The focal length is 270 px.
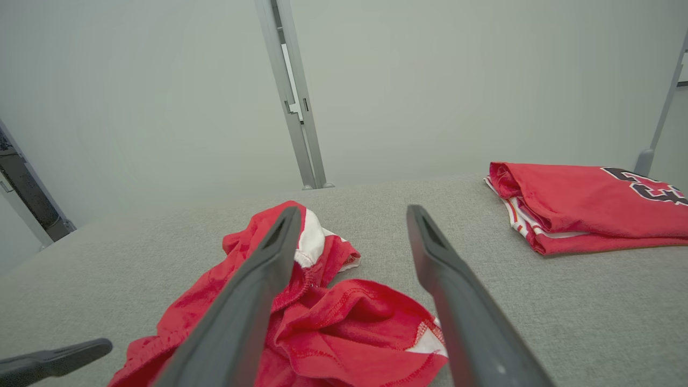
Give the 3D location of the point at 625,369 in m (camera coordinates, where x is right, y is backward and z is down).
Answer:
(0.195, -0.171, 0.124)

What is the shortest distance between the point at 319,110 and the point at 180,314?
618 mm

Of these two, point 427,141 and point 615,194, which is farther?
point 427,141

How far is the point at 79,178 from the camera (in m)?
0.904

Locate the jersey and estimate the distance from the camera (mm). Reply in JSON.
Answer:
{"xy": [586, 206], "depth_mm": 286}

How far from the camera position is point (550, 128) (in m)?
0.711

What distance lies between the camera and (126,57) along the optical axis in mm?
711

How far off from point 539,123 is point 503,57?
8.24 inches

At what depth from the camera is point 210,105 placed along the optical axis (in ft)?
2.482

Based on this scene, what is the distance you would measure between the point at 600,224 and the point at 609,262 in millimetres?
39

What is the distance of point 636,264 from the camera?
243 mm

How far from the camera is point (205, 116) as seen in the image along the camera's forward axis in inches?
30.46

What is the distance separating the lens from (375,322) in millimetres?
221

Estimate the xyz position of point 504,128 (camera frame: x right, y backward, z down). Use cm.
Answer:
(43.7, -72.1, -17.5)

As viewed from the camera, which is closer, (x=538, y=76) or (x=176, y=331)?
(x=176, y=331)

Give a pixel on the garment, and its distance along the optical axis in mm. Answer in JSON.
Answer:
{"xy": [333, 317], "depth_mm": 203}

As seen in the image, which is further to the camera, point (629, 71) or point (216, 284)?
point (629, 71)

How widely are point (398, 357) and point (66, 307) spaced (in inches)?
15.89

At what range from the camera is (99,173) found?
888 millimetres
